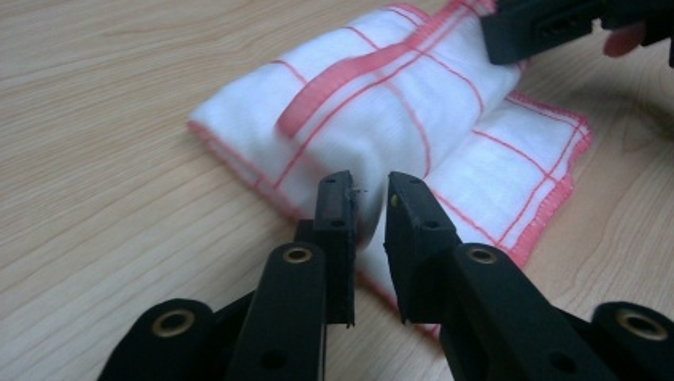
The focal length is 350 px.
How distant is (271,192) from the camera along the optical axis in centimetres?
13.0

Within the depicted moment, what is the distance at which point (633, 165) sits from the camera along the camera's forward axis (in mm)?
177

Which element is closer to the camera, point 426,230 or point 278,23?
point 426,230

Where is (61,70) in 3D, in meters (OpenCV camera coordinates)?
(-0.130, -0.057, 0.162)

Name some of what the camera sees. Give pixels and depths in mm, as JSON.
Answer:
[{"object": "wooden table", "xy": [102, 159], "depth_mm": 138}, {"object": "folded cloth", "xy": [382, 102], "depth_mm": 120}]

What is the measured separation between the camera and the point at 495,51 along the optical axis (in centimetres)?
15.1

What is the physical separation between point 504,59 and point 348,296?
5.14 inches

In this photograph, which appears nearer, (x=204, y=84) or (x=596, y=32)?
(x=204, y=84)

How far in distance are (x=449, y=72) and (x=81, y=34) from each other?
0.186 m

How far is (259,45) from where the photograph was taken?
191 millimetres

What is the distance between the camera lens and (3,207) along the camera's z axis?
0.122 meters

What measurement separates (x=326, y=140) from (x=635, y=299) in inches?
5.35

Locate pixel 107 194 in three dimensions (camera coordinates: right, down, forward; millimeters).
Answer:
(-87, 1, 130)

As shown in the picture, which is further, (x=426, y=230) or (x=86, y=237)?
(x=86, y=237)

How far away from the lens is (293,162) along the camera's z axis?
0.123 metres

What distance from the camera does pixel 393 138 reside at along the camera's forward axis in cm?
11.2

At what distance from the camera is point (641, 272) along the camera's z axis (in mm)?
142

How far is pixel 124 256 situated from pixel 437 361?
0.112 meters
